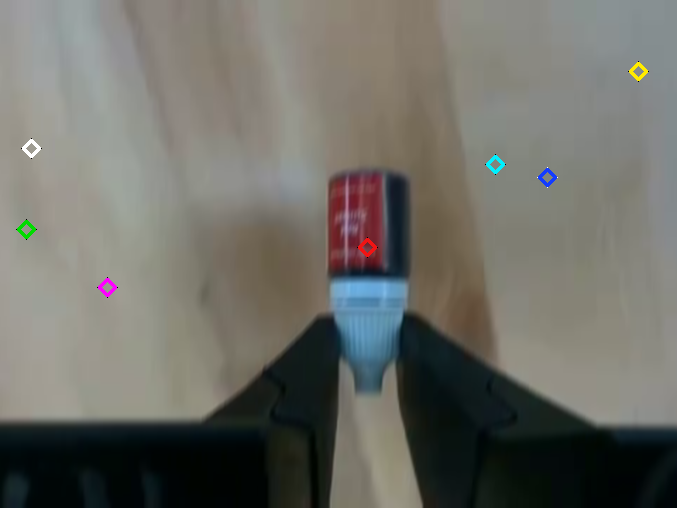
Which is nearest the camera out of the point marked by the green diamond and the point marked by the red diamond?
point marked by the red diamond
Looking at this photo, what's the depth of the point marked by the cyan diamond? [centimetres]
11.9
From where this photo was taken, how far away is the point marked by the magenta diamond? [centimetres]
13.1
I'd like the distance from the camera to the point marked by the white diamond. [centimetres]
12.5
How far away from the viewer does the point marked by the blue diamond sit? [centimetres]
11.9
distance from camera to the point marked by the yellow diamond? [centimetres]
11.3
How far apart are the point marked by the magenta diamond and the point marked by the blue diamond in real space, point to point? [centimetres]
12.5
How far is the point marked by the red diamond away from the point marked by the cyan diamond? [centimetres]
4.7
